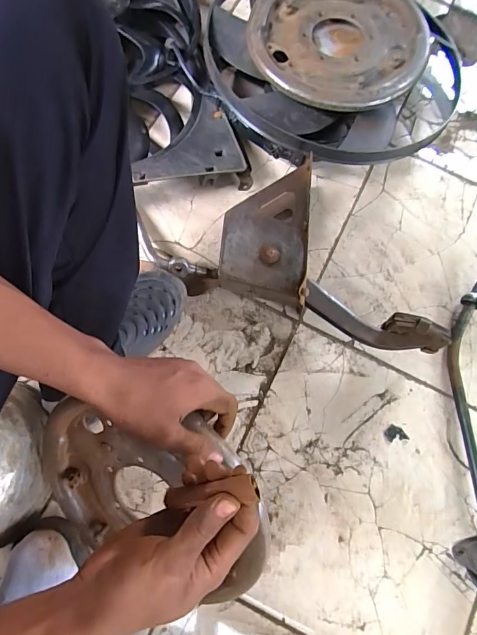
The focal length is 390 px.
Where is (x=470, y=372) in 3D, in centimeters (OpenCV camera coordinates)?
(36.6, 8.8, 62.2)

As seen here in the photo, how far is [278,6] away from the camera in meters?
0.631

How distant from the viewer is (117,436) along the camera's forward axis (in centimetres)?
45.3

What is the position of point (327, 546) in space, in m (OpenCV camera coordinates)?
(0.127, 0.329, 0.562)

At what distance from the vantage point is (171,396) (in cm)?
33.7

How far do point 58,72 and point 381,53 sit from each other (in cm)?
53.6

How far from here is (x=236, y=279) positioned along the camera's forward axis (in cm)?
59.6

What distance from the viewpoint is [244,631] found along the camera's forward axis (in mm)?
536

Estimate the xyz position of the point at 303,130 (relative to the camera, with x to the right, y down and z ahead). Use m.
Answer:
(0.103, -0.297, 0.624)

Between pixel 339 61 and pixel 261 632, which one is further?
pixel 339 61

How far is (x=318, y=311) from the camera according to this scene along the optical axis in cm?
59.9

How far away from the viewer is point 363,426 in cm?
60.5

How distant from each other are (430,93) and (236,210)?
43.3cm

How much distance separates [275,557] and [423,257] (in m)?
0.527

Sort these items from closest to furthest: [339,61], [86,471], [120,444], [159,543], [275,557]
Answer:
[159,543] < [120,444] < [86,471] < [275,557] < [339,61]

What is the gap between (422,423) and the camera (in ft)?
1.986

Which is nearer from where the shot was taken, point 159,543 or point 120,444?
point 159,543

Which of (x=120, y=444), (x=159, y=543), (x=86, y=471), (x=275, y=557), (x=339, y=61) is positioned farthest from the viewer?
(x=339, y=61)

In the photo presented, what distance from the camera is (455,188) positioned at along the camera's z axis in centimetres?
69.5

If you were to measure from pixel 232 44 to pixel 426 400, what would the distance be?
64.9 centimetres

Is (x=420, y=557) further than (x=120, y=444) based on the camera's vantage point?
Yes

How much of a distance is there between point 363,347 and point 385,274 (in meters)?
0.132

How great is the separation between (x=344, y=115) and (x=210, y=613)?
0.759m
